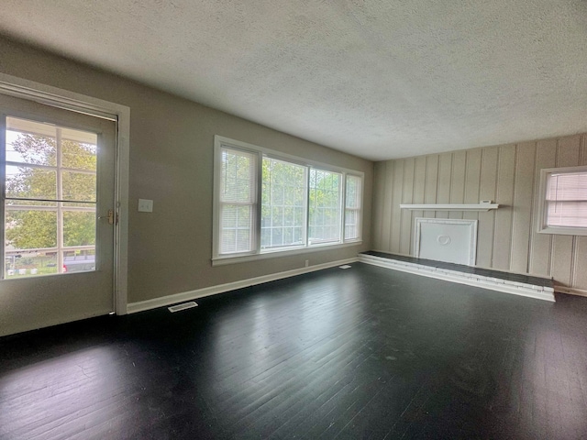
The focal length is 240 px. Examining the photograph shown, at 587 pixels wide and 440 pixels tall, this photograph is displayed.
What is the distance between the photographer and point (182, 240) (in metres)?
2.98

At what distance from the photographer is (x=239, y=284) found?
11.7 feet

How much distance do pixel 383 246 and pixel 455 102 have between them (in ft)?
12.7

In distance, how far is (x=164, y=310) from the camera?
2.71 metres

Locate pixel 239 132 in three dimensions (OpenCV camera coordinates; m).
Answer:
(-0.78, -1.27, 3.46)

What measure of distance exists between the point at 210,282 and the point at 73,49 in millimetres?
2725

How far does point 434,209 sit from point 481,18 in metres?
4.15

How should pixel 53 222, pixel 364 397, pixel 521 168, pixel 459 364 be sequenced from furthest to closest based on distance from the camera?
pixel 521 168 > pixel 53 222 > pixel 459 364 > pixel 364 397

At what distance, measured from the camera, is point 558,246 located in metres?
3.87

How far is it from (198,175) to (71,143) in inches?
48.1

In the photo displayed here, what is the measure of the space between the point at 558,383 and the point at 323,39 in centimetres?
303

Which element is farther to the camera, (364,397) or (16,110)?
(16,110)

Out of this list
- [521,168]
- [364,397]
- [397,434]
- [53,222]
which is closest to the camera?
[397,434]

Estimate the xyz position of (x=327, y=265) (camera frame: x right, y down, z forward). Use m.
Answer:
(0.73, 0.96, 5.02)

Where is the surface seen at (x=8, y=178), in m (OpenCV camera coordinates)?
(-2.45, -0.36, 2.04)

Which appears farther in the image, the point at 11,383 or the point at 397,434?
the point at 11,383

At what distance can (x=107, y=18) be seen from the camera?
1665 millimetres

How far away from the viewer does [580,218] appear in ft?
12.3

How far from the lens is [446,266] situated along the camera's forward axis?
463 cm

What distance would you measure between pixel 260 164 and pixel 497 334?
3.52 m

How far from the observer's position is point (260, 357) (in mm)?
1899

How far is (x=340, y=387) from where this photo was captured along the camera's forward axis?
1599mm
